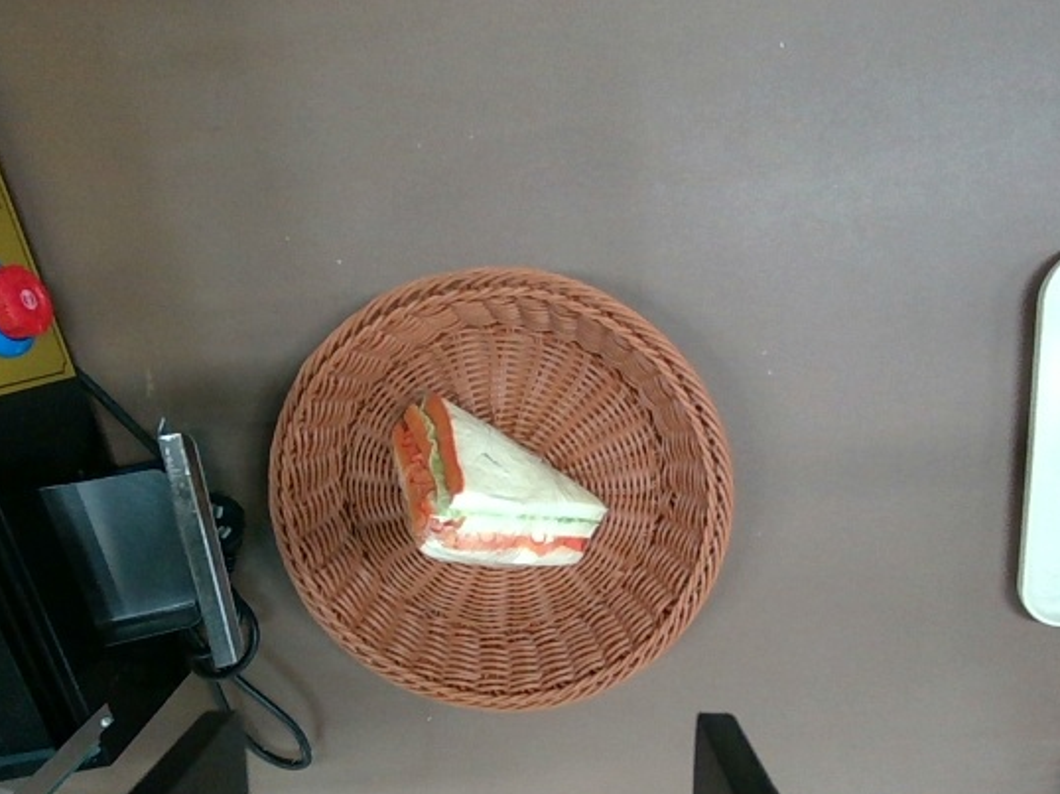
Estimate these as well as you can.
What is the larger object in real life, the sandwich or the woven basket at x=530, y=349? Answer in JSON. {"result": "woven basket"}
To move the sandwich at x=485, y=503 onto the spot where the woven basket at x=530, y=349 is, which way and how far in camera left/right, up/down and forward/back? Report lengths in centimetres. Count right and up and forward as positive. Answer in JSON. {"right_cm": 2.5, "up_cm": 9.8, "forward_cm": 7.6}
